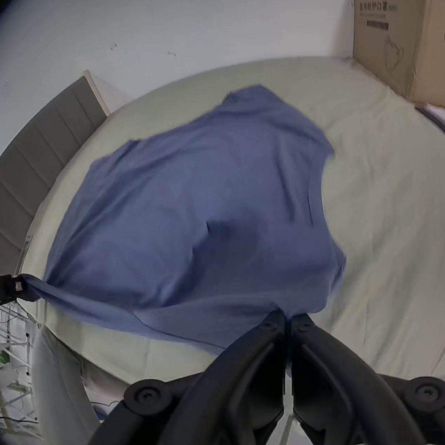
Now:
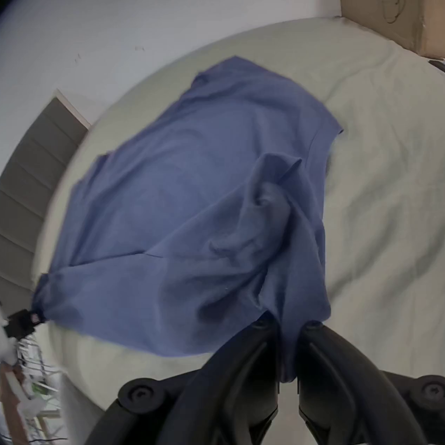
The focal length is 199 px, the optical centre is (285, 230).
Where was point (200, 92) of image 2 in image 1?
[230, 108]
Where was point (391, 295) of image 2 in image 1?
[351, 256]
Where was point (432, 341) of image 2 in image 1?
[382, 292]
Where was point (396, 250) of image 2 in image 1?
[356, 230]
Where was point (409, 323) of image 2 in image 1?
[363, 276]
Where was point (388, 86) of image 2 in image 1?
[372, 126]
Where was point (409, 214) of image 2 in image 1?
[368, 210]
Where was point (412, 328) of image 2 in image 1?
[366, 280]
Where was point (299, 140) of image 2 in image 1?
[300, 157]
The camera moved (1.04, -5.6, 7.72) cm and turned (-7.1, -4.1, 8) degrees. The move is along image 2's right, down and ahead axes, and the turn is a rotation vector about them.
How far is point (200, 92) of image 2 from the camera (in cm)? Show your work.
In image 1: (230, 108)
Lens distortion: too large to triangulate
Estimated depth ≈ 29.7 cm
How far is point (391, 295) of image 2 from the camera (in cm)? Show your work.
In image 1: (351, 256)
Lens distortion: too large to triangulate
Estimated depth ≈ 12.8 cm
